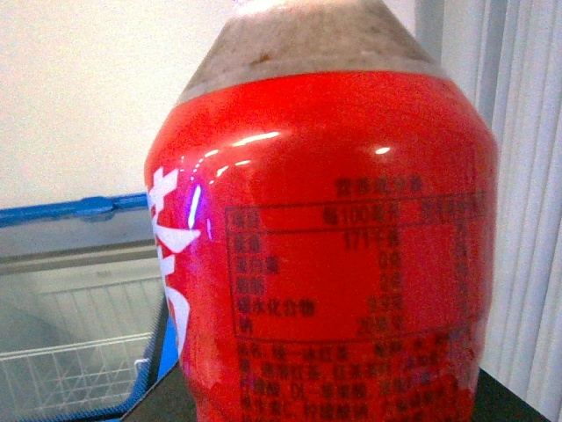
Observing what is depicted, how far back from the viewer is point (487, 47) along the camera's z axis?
0.437 m

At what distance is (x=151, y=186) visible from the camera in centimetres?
7.0

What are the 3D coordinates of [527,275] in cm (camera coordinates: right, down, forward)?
(31.6, 7.8, 44.5)

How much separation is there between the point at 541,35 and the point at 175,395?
0.488 m

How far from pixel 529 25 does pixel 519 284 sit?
31.5cm

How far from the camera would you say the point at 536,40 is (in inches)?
14.94

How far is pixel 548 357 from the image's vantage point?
44.0 cm

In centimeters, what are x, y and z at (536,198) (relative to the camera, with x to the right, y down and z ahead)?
(30.3, -2.0, 41.2)

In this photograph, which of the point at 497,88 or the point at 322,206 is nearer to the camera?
the point at 322,206

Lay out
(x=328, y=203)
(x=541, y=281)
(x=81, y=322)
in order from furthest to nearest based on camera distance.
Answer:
1. (x=81, y=322)
2. (x=541, y=281)
3. (x=328, y=203)

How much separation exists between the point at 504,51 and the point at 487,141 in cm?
46.1

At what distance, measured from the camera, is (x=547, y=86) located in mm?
376

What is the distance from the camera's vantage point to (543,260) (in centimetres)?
42.0

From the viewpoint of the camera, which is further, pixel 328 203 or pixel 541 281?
pixel 541 281

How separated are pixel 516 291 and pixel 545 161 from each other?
0.593 feet

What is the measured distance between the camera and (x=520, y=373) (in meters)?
0.493

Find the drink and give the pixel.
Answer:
(317,263)

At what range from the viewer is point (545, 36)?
36.9 cm
